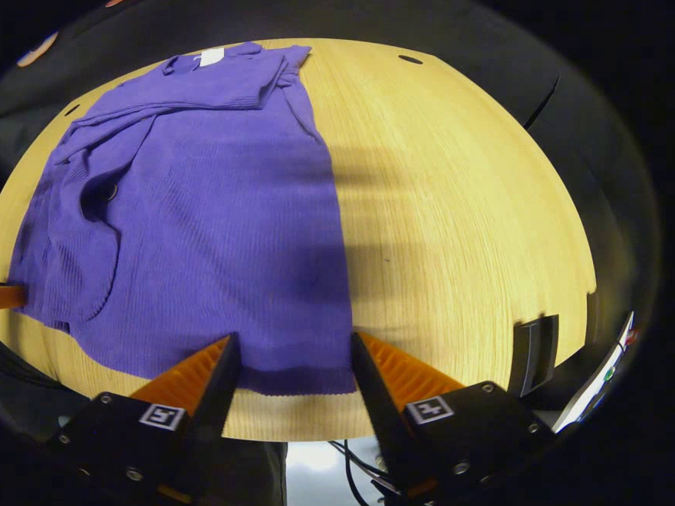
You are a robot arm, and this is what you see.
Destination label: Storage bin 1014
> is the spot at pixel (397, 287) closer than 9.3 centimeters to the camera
Nope
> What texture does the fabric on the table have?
The fabric has a fine ribbed texture.
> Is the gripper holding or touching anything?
The gripper's fingers are open with nothing held between them, though they are at the hem of the purple garment and may be touching it.
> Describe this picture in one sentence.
A purple long-sleeved garment lies partly folded on a light wooden table, with a gripper's black and orange fingers reaching in from the bottom edge.
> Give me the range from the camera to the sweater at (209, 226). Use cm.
15.4 centimeters
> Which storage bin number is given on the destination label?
Bin 1014
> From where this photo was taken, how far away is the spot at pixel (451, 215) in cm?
20.0 centimeters
